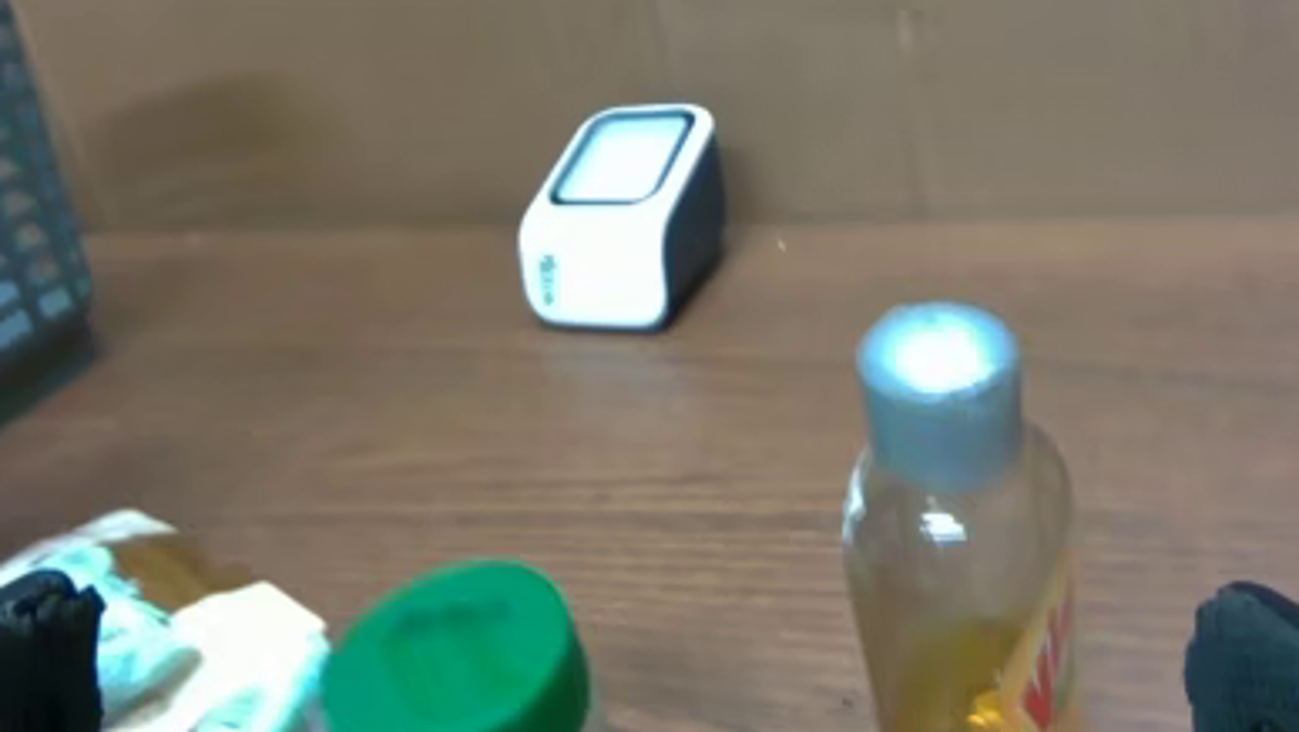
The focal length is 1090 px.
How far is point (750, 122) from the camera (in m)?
0.678
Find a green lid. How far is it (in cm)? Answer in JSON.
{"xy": [454, 676], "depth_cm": 27.0}
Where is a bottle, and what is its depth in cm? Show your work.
Pixel: (961, 562)
Edge pixels: (849, 581), (1073, 568)
Size in pixels = sqrt((1073 - 849)^2 + (581 - 568)^2) = 224 px
True size ≈ 4.5 cm
Distance from the camera = focal length * true size / size in pixels = 1090 * 4.5 / 224 = 21.9 cm
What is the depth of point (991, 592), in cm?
21.3
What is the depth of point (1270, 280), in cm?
51.5
